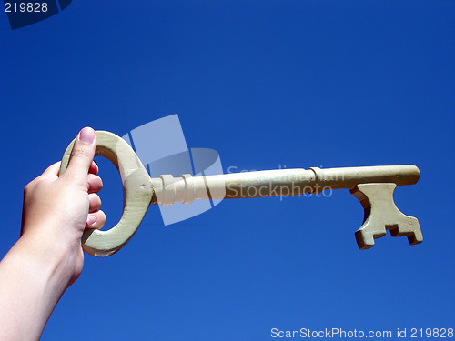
Need the large key's length.
Around 410 mm long.
Please tell me the depth of the large key as seen from the camera.
Roughly 737 mm from the viewpoint.
